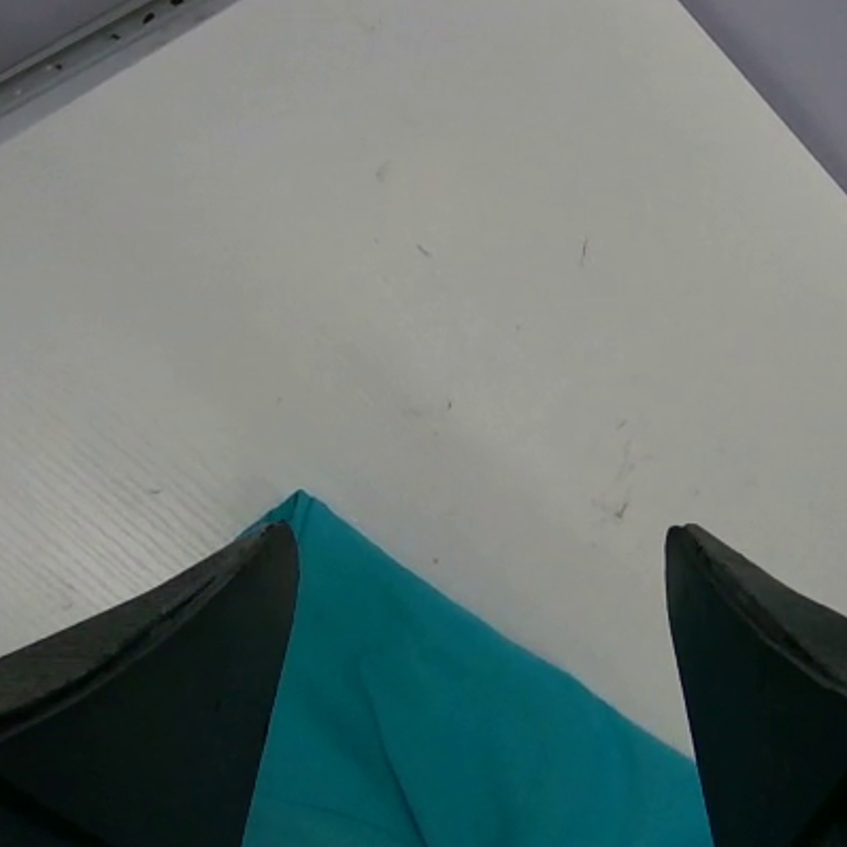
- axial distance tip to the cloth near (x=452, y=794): 12 mm.
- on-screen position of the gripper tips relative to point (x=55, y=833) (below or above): Above.
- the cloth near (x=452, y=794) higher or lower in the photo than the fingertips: Lower.
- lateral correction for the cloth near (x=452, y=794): Left.
